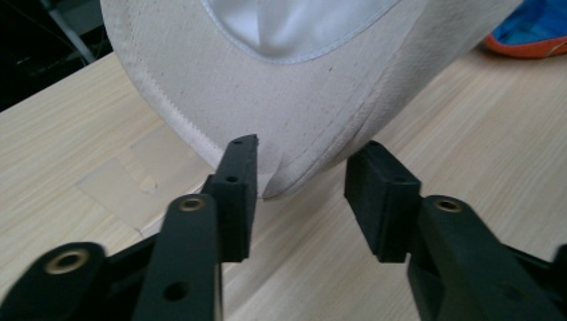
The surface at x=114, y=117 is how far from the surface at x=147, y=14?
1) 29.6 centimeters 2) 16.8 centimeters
2)
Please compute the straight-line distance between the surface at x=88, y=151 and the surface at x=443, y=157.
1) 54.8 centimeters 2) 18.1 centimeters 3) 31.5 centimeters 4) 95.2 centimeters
3)
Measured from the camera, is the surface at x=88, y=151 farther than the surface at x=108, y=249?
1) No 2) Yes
2)
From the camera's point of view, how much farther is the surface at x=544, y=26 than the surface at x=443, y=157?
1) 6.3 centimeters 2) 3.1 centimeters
1)
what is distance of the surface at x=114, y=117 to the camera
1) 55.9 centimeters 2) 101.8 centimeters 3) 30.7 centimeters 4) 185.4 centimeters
3)
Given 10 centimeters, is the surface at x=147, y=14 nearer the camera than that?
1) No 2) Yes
1)
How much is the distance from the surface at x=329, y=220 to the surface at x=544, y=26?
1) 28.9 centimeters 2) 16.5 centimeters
1)
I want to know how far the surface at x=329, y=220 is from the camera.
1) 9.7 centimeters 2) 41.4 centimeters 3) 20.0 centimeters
3)
